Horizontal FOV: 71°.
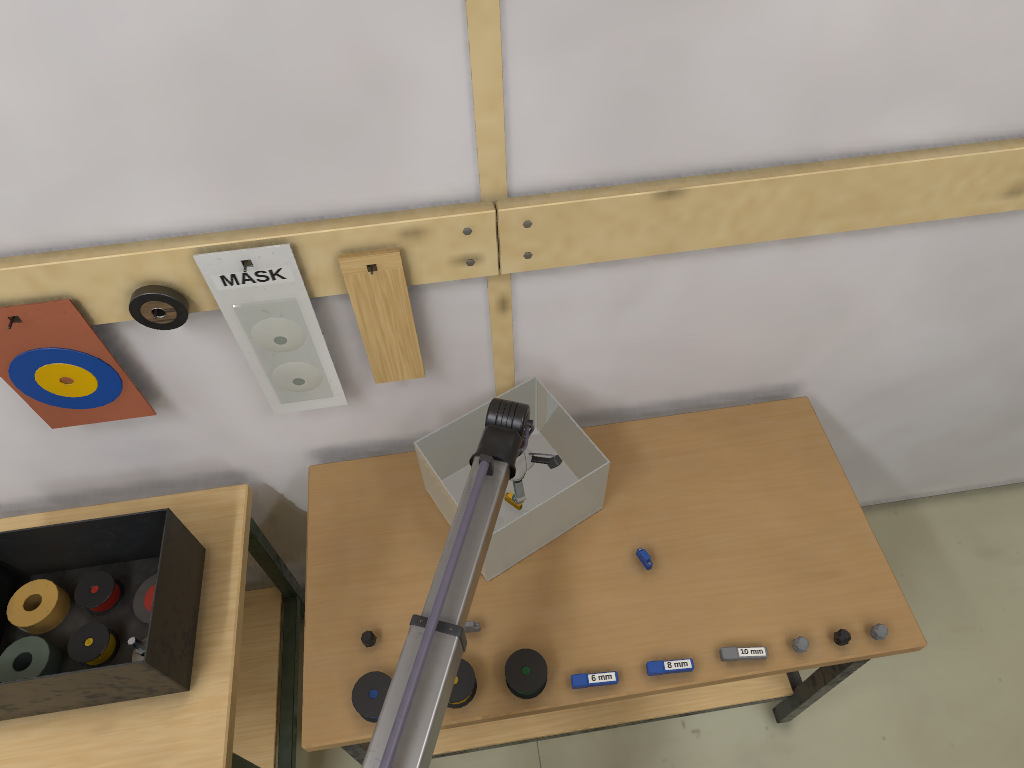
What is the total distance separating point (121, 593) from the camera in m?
1.522

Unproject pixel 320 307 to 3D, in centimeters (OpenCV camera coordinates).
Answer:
(-35.0, -14.0, 131.3)

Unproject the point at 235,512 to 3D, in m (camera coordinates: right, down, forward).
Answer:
(-0.630, 0.293, 1.637)

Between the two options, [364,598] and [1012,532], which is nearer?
[364,598]

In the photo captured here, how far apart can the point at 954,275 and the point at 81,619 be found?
1.961 meters

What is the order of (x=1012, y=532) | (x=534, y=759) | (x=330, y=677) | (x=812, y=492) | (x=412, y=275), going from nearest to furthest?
(x=412, y=275)
(x=330, y=677)
(x=812, y=492)
(x=534, y=759)
(x=1012, y=532)

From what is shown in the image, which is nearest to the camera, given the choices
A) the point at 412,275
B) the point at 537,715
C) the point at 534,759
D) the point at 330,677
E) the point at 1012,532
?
the point at 412,275

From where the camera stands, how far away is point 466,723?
1338mm

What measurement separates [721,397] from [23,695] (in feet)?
5.107

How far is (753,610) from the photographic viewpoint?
1432mm

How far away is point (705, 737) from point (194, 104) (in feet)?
6.509

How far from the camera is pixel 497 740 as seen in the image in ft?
6.018

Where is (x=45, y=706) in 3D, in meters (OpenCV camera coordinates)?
(-0.879, 0.608, 1.355)

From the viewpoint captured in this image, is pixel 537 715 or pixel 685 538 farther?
pixel 537 715

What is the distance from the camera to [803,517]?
154.9cm

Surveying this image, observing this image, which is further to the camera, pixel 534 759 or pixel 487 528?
pixel 534 759

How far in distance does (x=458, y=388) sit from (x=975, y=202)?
41.32 inches

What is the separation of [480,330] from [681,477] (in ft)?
1.888

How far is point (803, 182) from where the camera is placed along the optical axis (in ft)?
3.951

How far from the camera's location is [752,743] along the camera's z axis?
2010mm

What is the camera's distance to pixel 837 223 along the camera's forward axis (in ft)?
4.244

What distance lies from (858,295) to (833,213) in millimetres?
315

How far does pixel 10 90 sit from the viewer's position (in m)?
0.923
